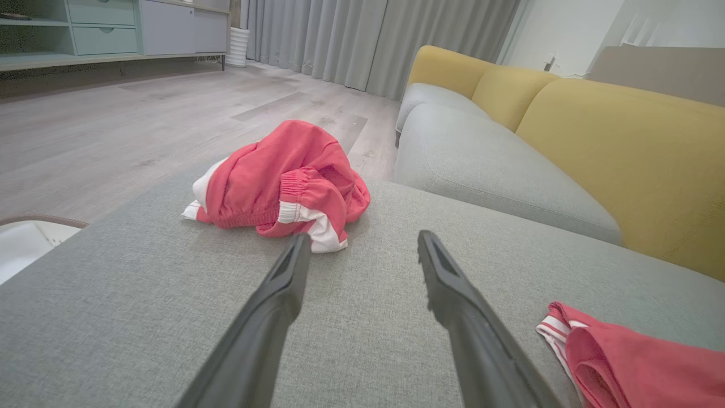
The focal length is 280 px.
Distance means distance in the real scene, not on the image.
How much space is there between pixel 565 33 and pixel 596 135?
5.029ft

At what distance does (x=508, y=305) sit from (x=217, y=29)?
304.7 cm

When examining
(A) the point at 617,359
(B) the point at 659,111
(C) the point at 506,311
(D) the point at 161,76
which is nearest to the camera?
(A) the point at 617,359

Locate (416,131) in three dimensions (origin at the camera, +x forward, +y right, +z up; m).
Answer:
(1.111, 0.217, 0.342)

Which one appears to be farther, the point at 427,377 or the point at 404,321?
the point at 404,321

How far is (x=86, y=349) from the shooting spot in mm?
165

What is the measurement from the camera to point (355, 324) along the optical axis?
218 millimetres

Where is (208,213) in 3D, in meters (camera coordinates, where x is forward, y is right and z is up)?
(0.253, -0.142, 0.003)

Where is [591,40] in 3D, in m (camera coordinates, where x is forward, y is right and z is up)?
(1.585, 1.381, 1.060)

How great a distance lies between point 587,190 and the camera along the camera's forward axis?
90.4cm

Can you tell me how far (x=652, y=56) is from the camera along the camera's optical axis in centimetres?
114.5

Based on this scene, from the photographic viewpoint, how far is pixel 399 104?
134.12 inches

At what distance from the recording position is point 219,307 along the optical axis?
0.206 meters

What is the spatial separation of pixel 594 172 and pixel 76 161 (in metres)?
1.781

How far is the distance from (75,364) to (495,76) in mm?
2613

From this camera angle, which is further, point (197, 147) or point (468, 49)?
point (468, 49)

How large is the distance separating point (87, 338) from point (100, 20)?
83.05 inches

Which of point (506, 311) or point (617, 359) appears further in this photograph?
point (506, 311)

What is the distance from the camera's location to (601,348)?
0.191 m

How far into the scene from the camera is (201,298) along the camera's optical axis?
209 millimetres

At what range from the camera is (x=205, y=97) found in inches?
71.97

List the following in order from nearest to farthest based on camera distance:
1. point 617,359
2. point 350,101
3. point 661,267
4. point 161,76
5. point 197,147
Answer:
point 617,359 → point 661,267 → point 197,147 → point 161,76 → point 350,101

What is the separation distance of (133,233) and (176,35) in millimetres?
2433
